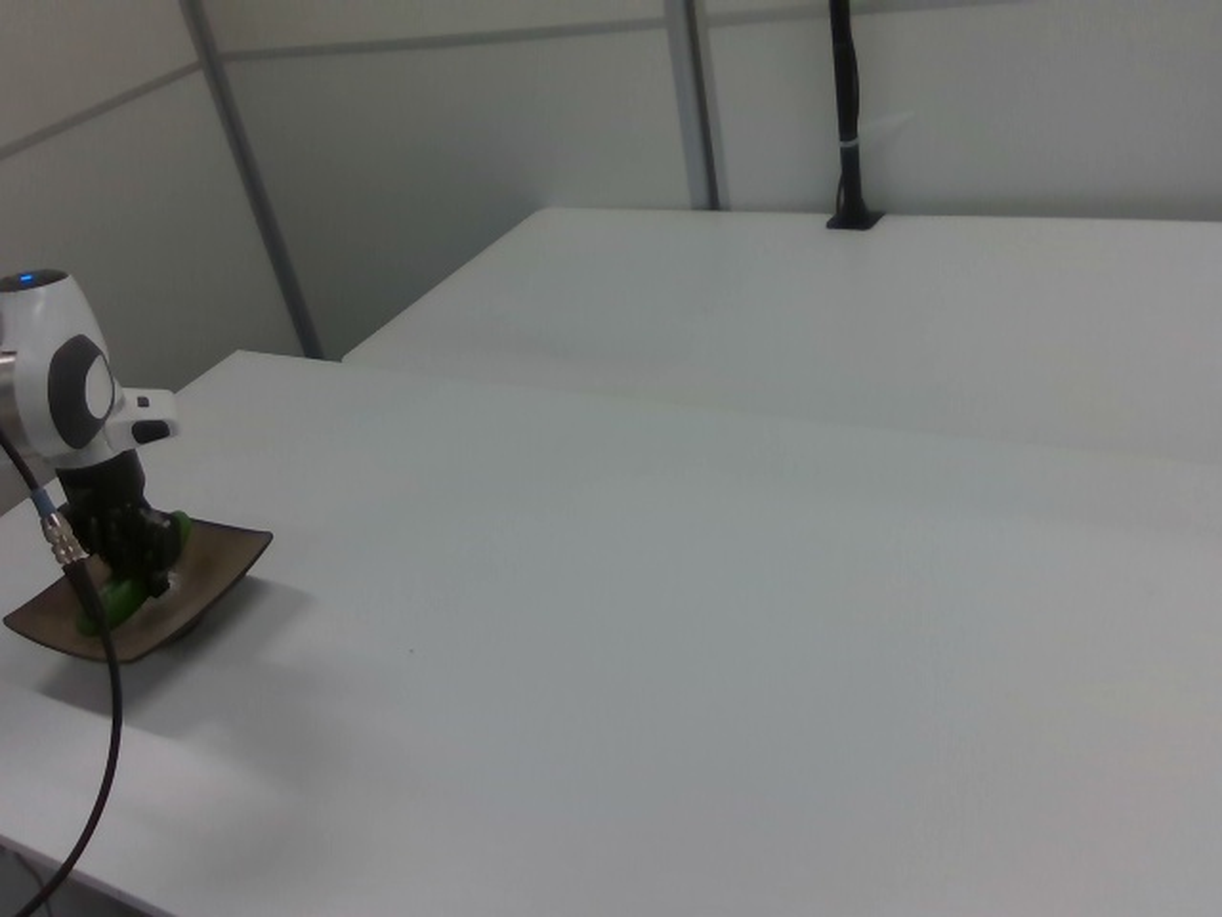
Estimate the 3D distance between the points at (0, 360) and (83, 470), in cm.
17.2
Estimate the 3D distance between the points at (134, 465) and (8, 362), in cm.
19.8
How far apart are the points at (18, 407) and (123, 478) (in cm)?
18.4
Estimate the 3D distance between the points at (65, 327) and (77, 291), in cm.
4.8
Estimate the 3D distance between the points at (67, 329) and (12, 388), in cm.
8.4
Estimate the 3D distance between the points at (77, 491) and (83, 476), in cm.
2.2
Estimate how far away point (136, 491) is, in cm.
114.9
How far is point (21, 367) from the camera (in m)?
0.965
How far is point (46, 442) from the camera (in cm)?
97.8
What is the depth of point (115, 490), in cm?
112.9
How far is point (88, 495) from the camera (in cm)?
112.2
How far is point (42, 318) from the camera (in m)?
1.002
